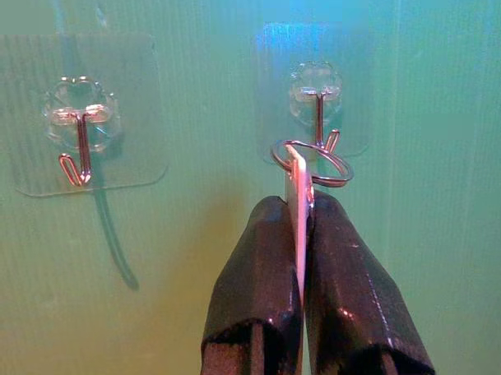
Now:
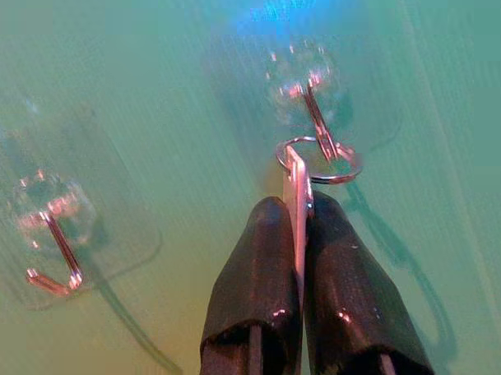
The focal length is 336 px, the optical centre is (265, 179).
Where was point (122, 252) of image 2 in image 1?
[130, 170]
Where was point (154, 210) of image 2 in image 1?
[170, 144]
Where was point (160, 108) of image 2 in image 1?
[207, 65]
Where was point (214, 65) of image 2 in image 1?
[260, 51]
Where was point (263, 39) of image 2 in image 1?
[302, 47]
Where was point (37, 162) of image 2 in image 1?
[87, 68]
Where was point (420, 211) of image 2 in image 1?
[360, 213]
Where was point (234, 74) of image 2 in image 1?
[273, 63]
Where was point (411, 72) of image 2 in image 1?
[387, 112]
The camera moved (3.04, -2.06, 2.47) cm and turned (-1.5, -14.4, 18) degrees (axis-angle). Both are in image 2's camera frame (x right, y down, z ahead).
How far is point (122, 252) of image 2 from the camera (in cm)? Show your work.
Same point in image 1: (130, 170)
Lens distortion: small
Without the rotation = (130, 170) rotated by (1.5, 14.4, -18) degrees = (222, 189)
Disparity in x = 222 - 122 = 100 px
Pixels from centre = 222 - 265 = -43 px
Depth = (focal length × move right - pixels from centre × move ahead) / disparity = (336 × 3.04 - (-43) × 2.47) / 100 = (1021.44 - (-106.21)) / 100 = 1127.65 / 100 = 11.3 cm
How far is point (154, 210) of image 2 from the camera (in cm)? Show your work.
Same point in image 1: (170, 144)
Lens distortion: small
Without the rotation = (170, 144) rotated by (1.5, 14.4, -18) degrees = (248, 154)
Disparity in x = 248 - 154 = 94 px
Pixels from centre = 248 - 265 = -17 px
Depth = (focal length × move right - pixels from centre × move ahead) / disparity = (336 × 3.04 - (-17) × 2.47) / 94 = (1021.44 - (-41.99)) / 94 = 1063.43 / 94 = 11.3 cm
